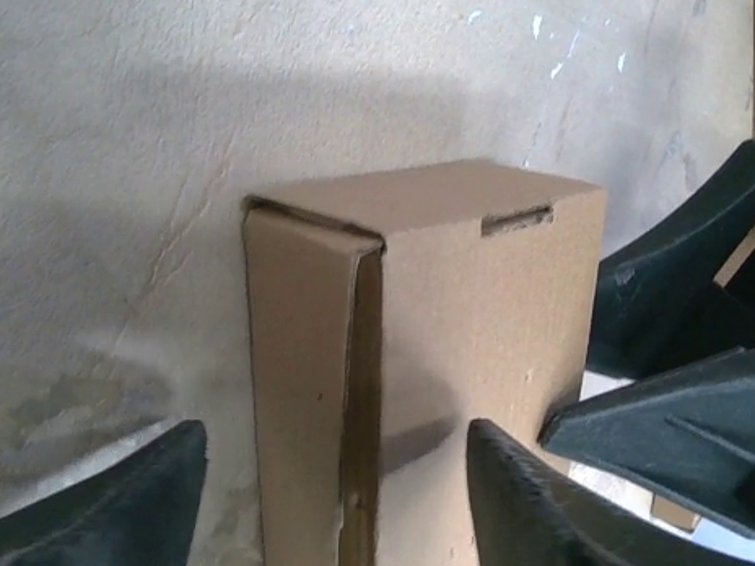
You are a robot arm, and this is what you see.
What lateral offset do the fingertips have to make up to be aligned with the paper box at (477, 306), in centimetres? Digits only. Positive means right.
+3.3
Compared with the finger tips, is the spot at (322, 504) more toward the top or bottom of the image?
bottom
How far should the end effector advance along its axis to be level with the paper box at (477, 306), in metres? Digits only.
0.020
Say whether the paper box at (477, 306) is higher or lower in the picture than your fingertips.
higher
